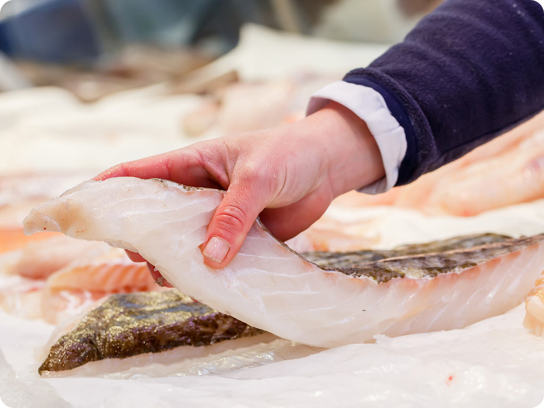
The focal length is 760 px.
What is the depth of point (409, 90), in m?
0.62
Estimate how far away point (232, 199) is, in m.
0.51
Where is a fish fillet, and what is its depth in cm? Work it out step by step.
Position in the image: (141, 330)
Opposite edges: (51, 346), (258, 330)
Size in the image = sqrt((258 - 51)^2 + (346 - 330)^2) = 208 px
Physical size: about 15.1 cm
Distance from the camera = focal length * physical size / size in the image = 760 * 15.1 / 208 = 55.2 cm
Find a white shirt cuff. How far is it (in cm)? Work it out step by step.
Position in the image: (375, 122)
Opposite edges: (337, 82), (398, 178)
Size in the image = sqrt((398 - 337)^2 + (178 - 82)^2) = 114 px
Physical size: about 9.3 cm
Distance from the camera = focal length * physical size / size in the image = 760 * 9.3 / 114 = 62.0 cm
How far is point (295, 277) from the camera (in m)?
0.53
